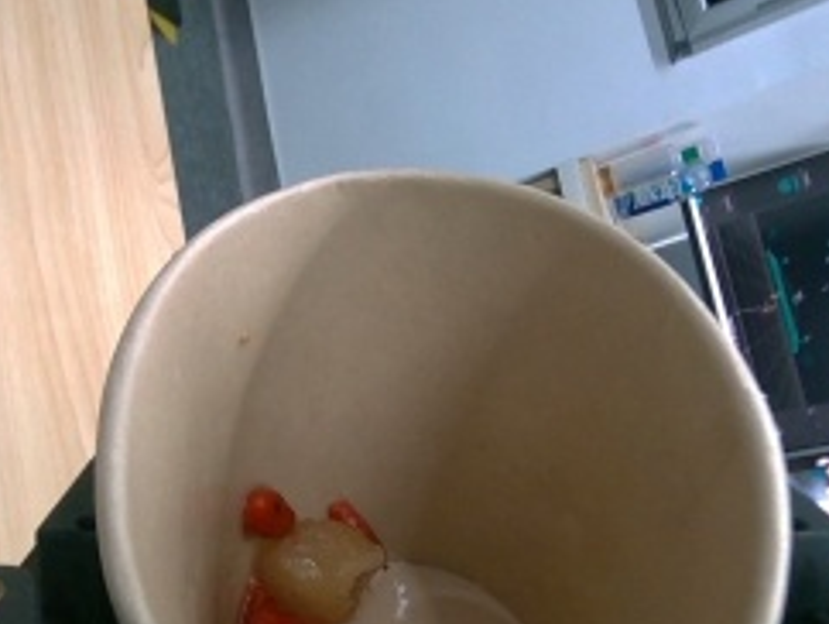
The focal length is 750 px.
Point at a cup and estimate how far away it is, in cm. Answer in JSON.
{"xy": [426, 509], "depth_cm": 14.2}
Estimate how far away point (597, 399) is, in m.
0.10
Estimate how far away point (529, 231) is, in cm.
9.4
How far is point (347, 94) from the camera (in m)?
1.61
